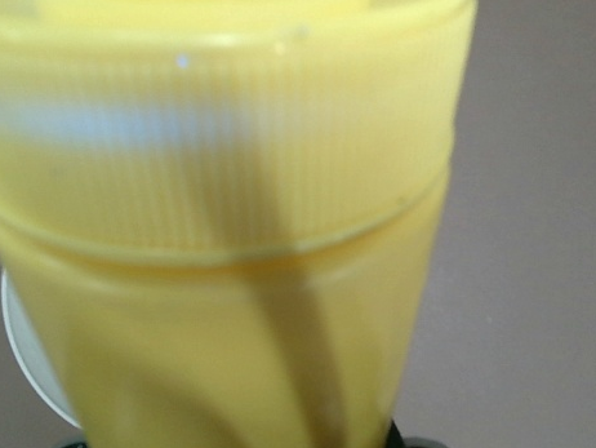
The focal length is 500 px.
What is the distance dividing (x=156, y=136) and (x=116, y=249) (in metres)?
0.019

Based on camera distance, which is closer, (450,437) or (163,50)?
(163,50)

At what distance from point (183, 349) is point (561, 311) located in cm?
33.2

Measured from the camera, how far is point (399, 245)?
0.194 meters

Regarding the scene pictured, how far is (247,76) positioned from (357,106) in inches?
2.73

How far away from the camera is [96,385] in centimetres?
7.5

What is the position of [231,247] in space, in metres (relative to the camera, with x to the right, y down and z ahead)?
(-0.010, 0.004, 0.077)

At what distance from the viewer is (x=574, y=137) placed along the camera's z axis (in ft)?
1.117

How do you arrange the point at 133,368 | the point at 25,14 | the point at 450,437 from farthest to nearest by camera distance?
the point at 450,437 > the point at 25,14 > the point at 133,368

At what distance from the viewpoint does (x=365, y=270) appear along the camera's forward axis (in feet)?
0.523

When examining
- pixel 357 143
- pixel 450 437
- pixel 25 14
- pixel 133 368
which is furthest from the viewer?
pixel 450 437

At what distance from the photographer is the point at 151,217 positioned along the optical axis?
0.074 metres

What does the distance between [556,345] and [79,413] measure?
0.331 meters

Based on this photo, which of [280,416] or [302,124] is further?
[302,124]

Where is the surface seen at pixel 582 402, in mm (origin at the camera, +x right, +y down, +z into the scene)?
(191, 120, 332)

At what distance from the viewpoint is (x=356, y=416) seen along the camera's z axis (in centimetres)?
8.5

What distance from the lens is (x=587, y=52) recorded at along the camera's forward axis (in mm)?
343

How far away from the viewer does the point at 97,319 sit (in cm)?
7.1

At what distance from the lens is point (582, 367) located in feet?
1.094

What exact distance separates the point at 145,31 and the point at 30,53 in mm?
17

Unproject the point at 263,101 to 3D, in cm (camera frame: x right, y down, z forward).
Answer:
(-0.7, -2.4, 10.0)

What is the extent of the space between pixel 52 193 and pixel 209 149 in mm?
25

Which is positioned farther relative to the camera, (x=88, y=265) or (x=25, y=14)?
(x=25, y=14)
